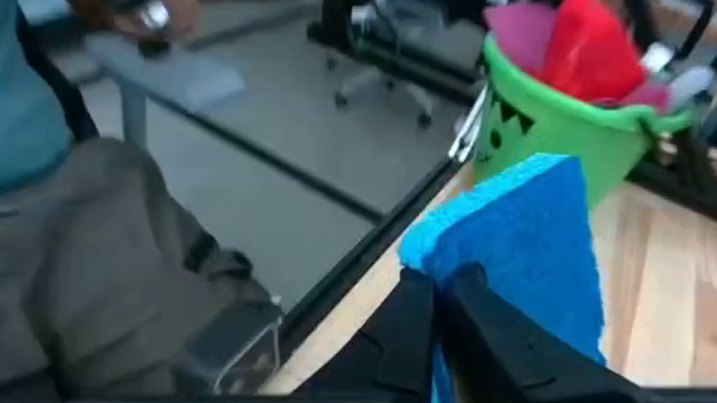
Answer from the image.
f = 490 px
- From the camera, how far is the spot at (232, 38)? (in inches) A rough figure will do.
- 109 in.
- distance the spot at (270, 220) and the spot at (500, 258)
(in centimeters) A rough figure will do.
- 159 cm.
